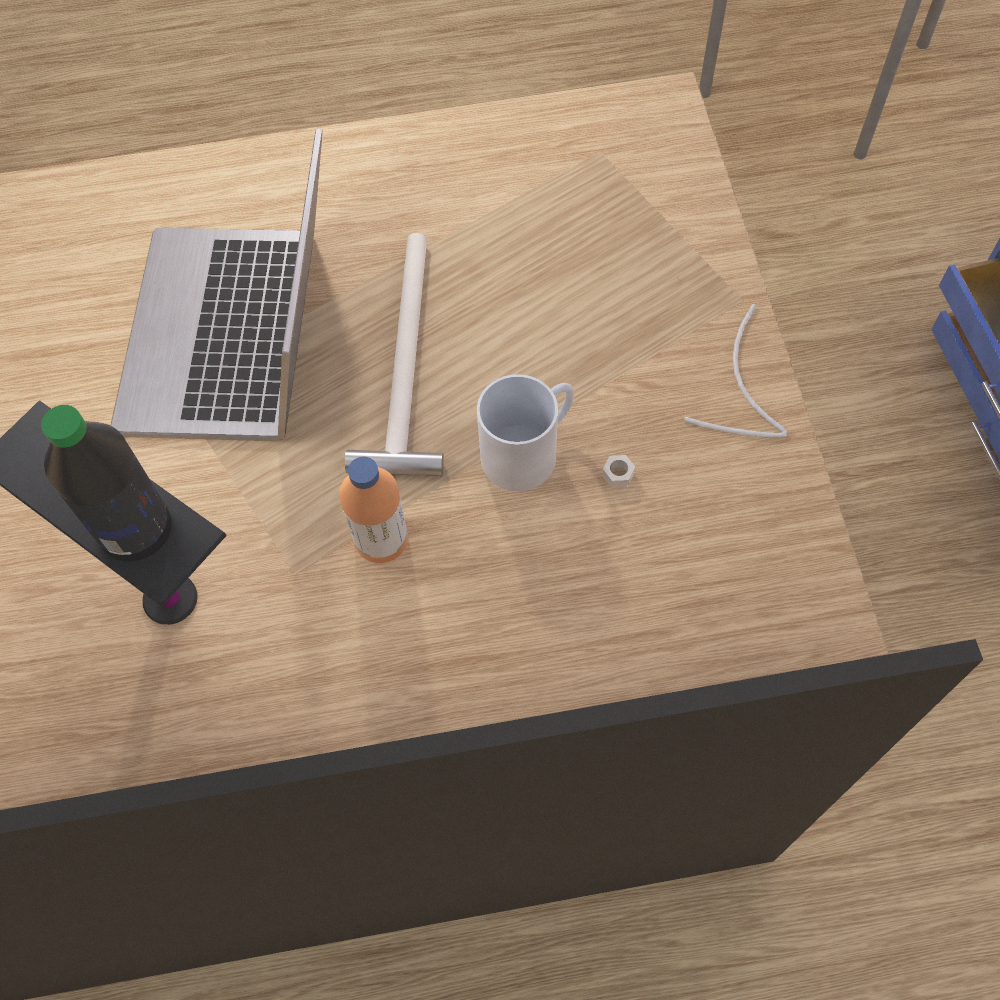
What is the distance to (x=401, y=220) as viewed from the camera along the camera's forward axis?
1.543 metres

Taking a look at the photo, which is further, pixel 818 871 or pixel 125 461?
pixel 818 871

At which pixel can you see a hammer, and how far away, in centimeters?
[405, 378], 140.7 centimeters

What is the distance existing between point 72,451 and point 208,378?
1.701 feet

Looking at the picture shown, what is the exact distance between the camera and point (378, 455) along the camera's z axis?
1.360 meters

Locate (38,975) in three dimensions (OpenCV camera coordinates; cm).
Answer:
(-66.5, 68.5, 172.8)

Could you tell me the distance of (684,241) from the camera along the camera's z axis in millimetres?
1518

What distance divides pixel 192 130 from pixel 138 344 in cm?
146.3

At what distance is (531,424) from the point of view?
1.392m

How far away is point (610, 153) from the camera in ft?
5.201

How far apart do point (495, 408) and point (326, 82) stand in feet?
5.677

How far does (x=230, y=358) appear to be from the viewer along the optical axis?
1439mm

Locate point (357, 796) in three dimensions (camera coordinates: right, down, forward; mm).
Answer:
(-133, 277, 1118)

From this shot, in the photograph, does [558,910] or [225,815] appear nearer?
[225,815]

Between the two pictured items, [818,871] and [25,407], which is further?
[818,871]

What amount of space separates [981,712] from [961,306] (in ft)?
2.429

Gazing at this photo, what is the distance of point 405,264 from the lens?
4.879 ft

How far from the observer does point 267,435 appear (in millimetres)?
1392

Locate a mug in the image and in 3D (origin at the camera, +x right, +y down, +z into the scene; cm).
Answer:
(520, 421), at (2.4, -9.1, 139.1)
